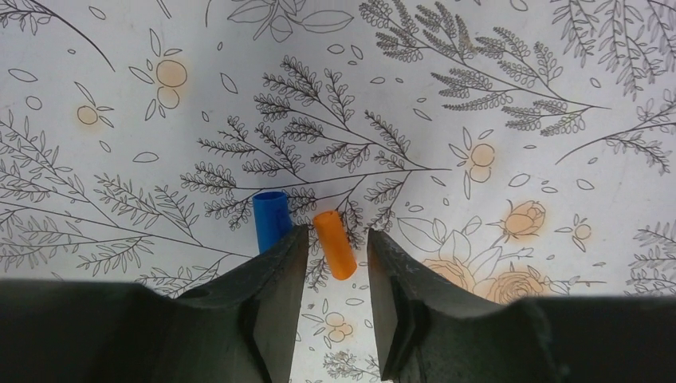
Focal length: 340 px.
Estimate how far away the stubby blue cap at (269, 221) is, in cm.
14.6
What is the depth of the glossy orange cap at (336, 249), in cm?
16.3
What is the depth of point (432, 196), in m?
0.16
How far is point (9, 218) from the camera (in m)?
0.16
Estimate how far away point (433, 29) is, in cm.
13.9
